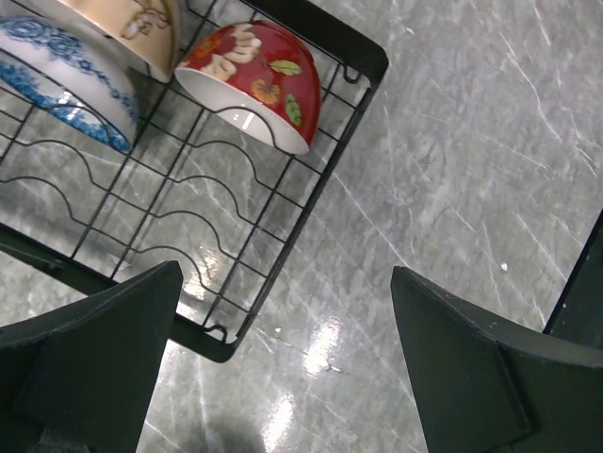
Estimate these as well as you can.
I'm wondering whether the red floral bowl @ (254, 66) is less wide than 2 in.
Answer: No
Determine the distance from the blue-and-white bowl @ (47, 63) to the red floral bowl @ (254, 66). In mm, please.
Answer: I'd say 126 mm.
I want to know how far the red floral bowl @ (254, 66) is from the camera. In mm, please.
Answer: The red floral bowl @ (254, 66) sits about 236 mm away.
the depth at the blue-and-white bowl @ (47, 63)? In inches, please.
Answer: 8.8 in.
